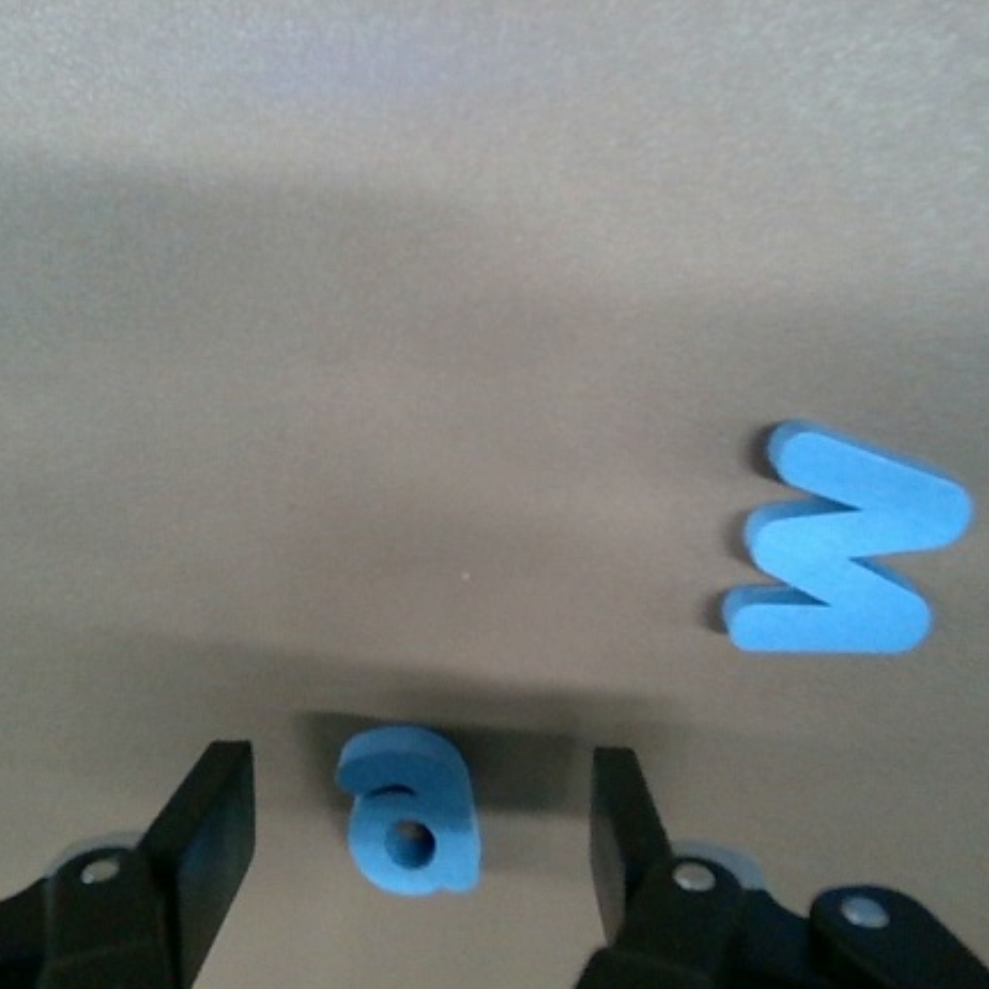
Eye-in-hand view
tcp to the small blue letter located at (415, 824) along the approach axis, how far
(Unit: centimetres)
0.7 cm
What planar nudge makes the fingers point straight at the blue W-shaped capital?
A: right: 7.3 cm; down: 6.0 cm
B: left: 7.3 cm; down: 6.0 cm
C: right: 7.3 cm; up: 6.0 cm
D: left: 7.3 cm; up: 6.0 cm
C
In the wrist view, how should the gripper be shifted to sit in line with the small blue letter located at (415, 824) (centimetres)?
Left: 0.2 cm; down: 0.6 cm
